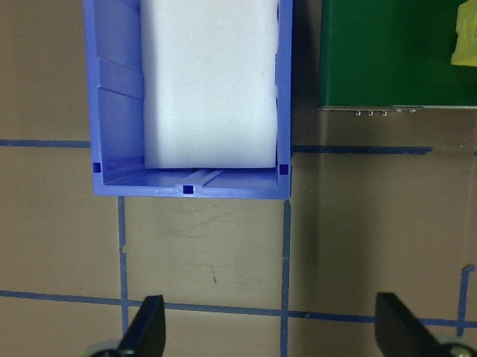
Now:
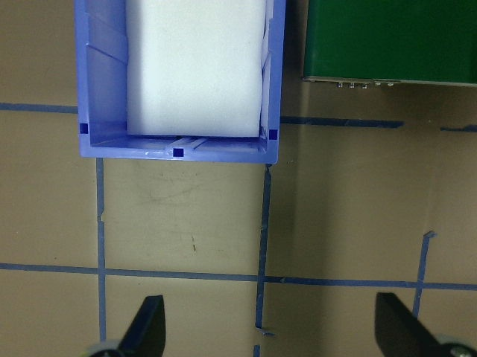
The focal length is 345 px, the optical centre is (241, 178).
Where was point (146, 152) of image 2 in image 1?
[156, 190]
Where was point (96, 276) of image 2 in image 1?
[119, 307]
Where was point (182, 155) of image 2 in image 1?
[192, 192]
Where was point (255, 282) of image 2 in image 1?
[278, 317]
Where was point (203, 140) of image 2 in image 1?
[217, 174]
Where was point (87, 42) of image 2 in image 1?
[98, 85]
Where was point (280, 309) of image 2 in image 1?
[305, 347]
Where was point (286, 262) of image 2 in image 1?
[310, 297]
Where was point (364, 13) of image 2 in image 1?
[380, 38]
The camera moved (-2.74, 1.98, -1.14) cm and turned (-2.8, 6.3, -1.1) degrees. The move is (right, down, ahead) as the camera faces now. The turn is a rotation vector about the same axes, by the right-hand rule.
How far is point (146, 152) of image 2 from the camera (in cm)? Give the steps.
Same point in image 1: (156, 190)
Lens distortion: small
Without the rotation = (156, 190) rotated by (2.8, -6.3, 1.1) degrees = (114, 171)
Disparity in x = 114 − 146 = -32 px
Pixels from centre = 114 − 241 = -127 px
Depth = (focal length × move right − pixels from centre × move ahead) ÷ disparity = (345 × (-2.74) − (-127) × (-1.14)) ÷ (-32) = (-945.3 − 144.78) ÷ (-32) = -1090.08 ÷ (-32) = 34.1 cm
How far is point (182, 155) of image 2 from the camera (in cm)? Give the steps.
Same point in image 1: (192, 192)
Lens distortion: small
Without the rotation = (192, 192) rotated by (2.8, -6.3, 1.1) degrees = (152, 174)
Disparity in x = 152 − 182 = -30 px
Pixels from centre = 152 − 241 = -89 px
Depth = (focal length × move right − pixels from centre × move ahead) ÷ disparity = (345 × (-2.74) − (-89) × (-1.14)) ÷ (-30) = (-945.3 − 101.46) ÷ (-30) = -1046.76 ÷ (-30) = 34.9 cm
